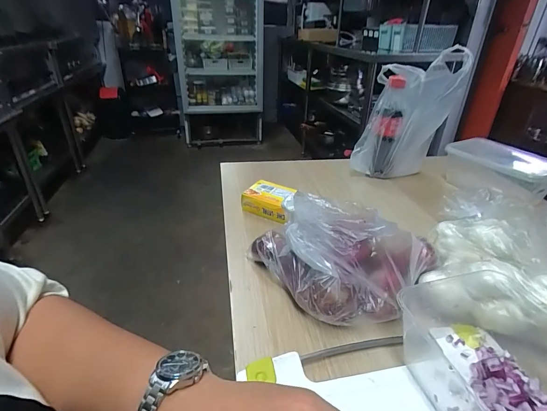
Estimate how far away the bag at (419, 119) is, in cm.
61.8
